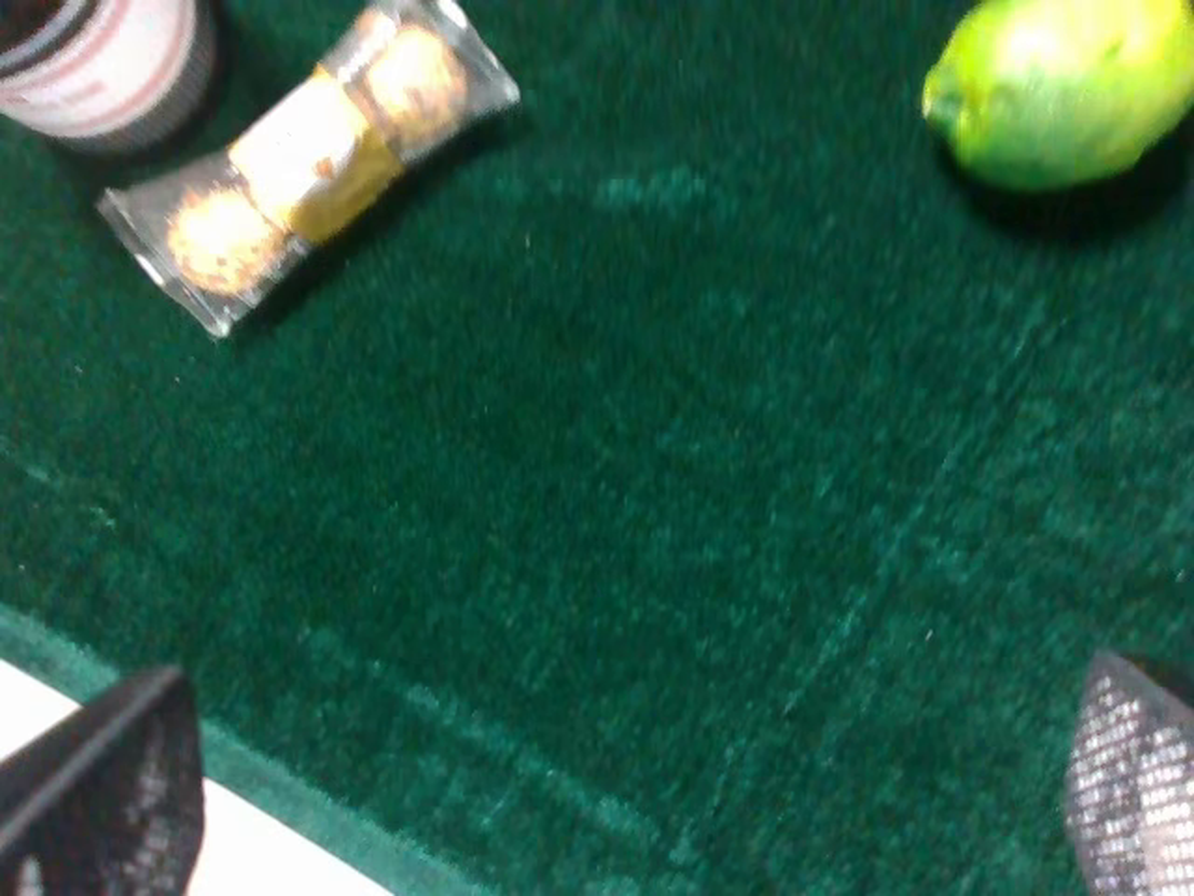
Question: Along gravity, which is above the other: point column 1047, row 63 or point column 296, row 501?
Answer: point column 1047, row 63

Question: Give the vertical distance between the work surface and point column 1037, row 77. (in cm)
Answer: 5.4 centimeters

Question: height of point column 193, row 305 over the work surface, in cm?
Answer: 1.8 centimeters

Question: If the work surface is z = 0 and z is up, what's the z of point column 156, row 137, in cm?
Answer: 2.0 centimeters

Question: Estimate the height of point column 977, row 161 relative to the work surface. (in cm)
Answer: 3.0 centimeters

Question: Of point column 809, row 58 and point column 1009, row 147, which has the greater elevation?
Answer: point column 1009, row 147

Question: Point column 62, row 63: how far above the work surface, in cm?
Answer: 7.9 centimeters

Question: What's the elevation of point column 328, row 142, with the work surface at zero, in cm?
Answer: 4.3 centimeters

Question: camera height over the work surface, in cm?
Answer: 40.3 centimeters

